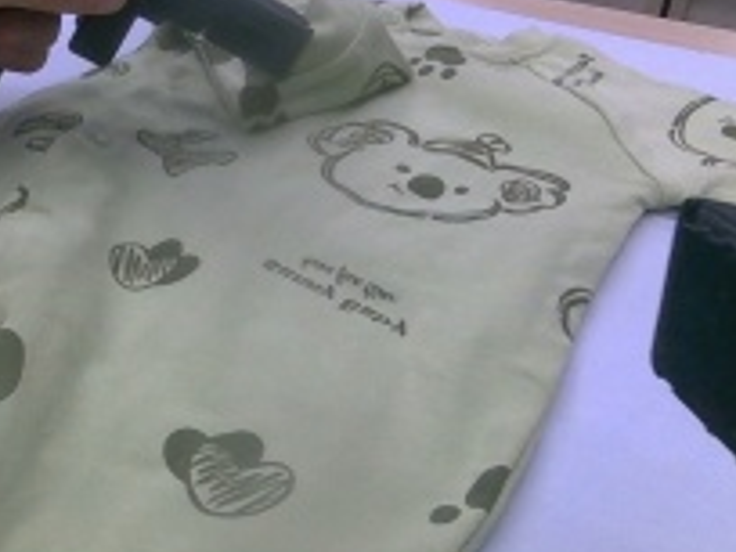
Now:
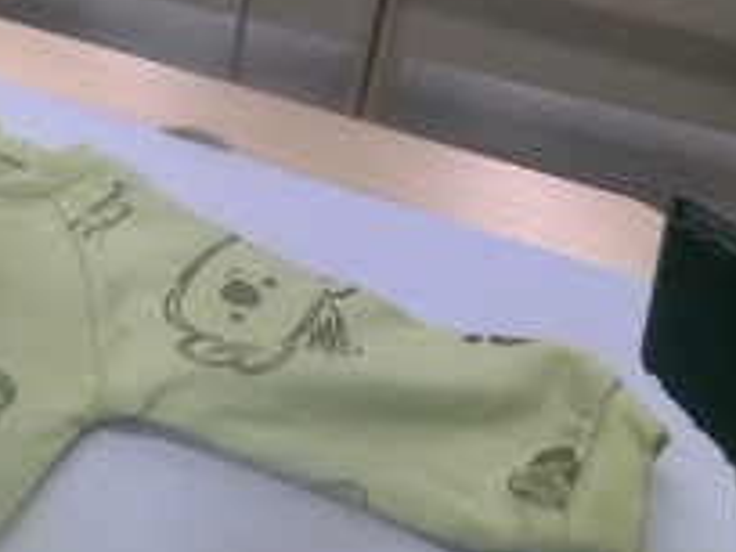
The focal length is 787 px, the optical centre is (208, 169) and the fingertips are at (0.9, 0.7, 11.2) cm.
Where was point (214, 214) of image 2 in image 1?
[680, 83]
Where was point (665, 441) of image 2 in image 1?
out of view
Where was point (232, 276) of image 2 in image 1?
[726, 122]
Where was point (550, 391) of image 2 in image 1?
out of view
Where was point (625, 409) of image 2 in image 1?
out of view
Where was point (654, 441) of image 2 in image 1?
out of view
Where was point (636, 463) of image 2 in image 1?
out of view
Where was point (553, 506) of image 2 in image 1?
out of view
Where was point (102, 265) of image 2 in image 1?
[606, 104]
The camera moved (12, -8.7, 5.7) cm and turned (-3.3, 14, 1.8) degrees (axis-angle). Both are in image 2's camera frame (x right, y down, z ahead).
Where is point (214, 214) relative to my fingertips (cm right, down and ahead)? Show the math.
Same point in image 1: (680, 83)
Lens distortion: small
Without the rotation = (680, 83) rotated by (3.3, -14, -1.8) degrees = (447, 37)
Shift in x = 447 - 214 = 233 px
Pixels from centre = 447 - 208 = 239 px
Depth = (focal length × move right - pixels from centre × move ahead) / shift = (787 × 12 - 239 × 5.7) / 233 = (9444 - 1362.3) / 233 = 8081.7 / 233 = 34.7 cm
Right of the camera = (x - centre x) × depth / focal length = (214 - 208) × 34.7 / 787 = 0.3 cm
Down from the camera = (y - centre y) × depth / focal length = (214 - 169) × 34.7 / 787 = 2.0 cm
Offset = (right, down, depth) - fingertips = (0.3, 2.0, 34.7) - (0.9, 0.7, 11.2) = (-0.6, 1.3, 23.5) cm
Between the fingers? no
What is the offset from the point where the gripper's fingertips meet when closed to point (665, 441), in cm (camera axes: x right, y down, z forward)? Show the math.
Same point in image 1: out of view, so can't triangulate
Depth by eye ≈ 23.8 cm
Right of the camera ≈ 14.0 cm
Down from the camera ≈ 8.3 cm
Offset = (right, down, depth) - fingertips = (14.0, 8.3, 23.8) - (0.9, 0.7, 11.2) = (13.1, 7.6, 12.6) cm
Between the fingers? no
